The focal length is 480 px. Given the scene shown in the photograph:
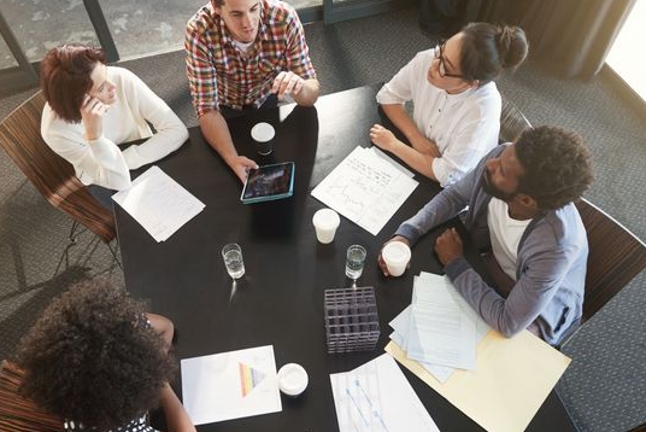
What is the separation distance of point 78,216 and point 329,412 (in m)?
1.35

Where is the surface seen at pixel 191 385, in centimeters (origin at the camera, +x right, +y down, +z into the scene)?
(-38, 49, 135)

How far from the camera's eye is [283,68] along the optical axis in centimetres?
226

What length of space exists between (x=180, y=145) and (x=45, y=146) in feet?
1.96

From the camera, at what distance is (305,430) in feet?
4.21

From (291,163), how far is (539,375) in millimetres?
1048

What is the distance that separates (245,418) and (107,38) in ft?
9.91

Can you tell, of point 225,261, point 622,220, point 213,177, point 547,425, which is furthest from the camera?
point 622,220

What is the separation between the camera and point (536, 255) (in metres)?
1.45

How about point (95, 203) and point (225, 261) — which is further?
point (95, 203)

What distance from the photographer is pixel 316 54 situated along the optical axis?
3.53 m

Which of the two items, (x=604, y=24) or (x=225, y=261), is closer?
(x=225, y=261)

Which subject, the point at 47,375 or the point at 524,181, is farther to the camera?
the point at 524,181

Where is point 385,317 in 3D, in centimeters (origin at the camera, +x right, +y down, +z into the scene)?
(19, 31, 147)

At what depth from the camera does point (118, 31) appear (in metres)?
3.68

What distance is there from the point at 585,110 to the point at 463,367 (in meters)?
2.53

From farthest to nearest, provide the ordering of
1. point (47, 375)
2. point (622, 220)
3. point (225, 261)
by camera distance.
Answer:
point (622, 220), point (225, 261), point (47, 375)

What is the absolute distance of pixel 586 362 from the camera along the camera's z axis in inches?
88.9

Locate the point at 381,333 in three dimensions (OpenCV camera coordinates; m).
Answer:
(0.18, 0.36, 1.45)

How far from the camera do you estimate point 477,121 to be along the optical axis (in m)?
1.82

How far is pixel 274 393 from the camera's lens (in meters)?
1.34

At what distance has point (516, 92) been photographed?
131 inches

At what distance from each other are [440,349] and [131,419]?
868 mm
